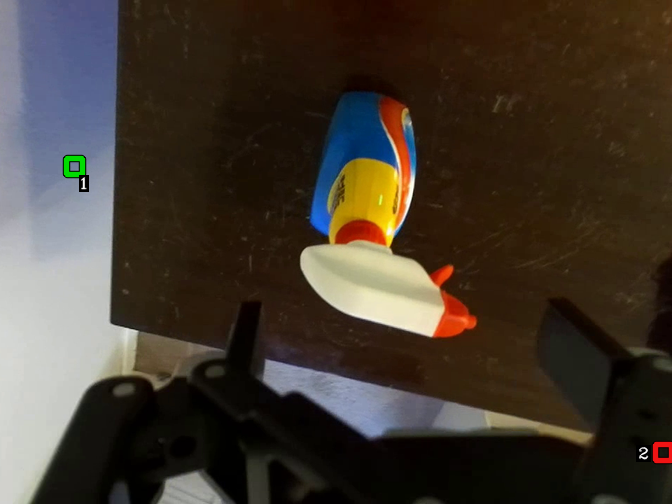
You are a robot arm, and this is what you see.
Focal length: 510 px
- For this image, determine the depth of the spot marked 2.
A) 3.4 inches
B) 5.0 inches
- A)
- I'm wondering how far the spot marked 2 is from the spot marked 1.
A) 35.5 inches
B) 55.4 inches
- A)
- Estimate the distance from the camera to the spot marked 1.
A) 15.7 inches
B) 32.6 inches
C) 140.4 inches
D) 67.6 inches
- B)
